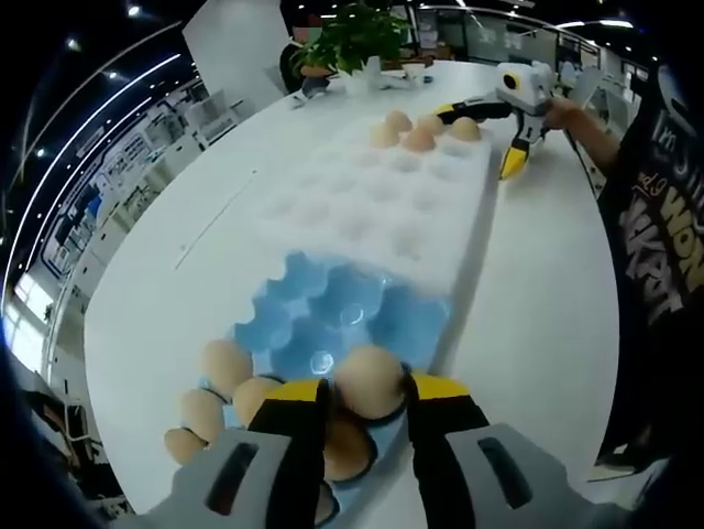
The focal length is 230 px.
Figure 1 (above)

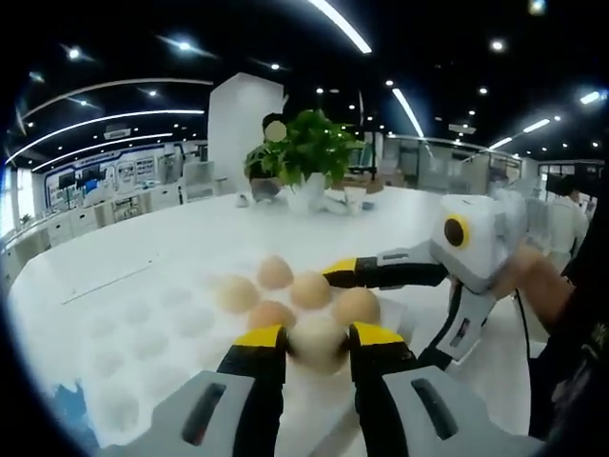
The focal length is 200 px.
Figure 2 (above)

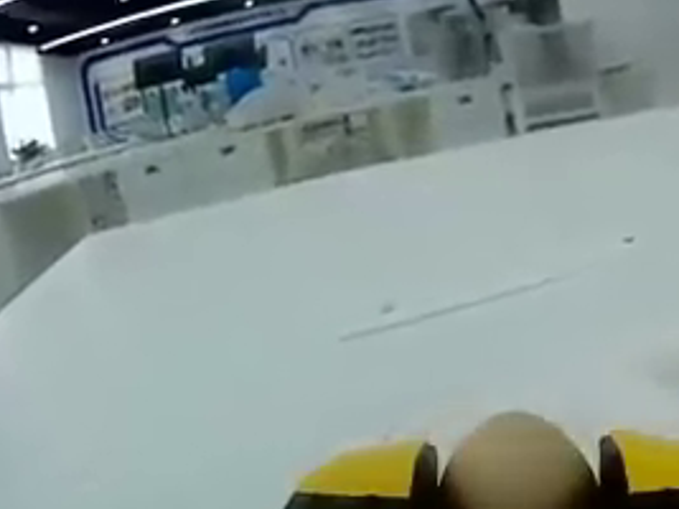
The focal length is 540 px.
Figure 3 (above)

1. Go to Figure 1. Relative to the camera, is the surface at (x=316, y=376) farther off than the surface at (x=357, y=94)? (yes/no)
no
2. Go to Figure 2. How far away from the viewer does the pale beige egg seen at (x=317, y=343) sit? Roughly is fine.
The camera is 0.09 m from the pale beige egg seen at (x=317, y=343).
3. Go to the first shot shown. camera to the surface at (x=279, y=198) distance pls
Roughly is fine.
0.26 m.
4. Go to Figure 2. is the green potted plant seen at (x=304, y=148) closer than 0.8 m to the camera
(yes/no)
yes
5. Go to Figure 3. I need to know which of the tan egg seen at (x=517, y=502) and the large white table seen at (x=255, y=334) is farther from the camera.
The large white table is more distant.
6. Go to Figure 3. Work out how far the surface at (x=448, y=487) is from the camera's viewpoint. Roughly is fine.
The surface at (x=448, y=487) sits about 0.10 m away.
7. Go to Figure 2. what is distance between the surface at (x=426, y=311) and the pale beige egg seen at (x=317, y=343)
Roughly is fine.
Approximately 0.18 m.
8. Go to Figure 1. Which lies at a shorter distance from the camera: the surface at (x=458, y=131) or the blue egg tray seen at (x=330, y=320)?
The blue egg tray seen at (x=330, y=320) is closer.
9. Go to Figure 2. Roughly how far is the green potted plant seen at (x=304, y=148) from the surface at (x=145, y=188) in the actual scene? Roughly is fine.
It comes to 2.69 m.
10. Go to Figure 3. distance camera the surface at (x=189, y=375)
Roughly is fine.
Approximately 0.37 m.
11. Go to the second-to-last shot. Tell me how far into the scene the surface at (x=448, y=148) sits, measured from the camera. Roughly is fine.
Its depth is about 4.64 m.
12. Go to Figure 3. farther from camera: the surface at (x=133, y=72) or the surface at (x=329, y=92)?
Farther: the surface at (x=133, y=72)
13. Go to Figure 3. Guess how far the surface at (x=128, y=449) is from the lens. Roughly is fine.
Roughly 0.30 m.
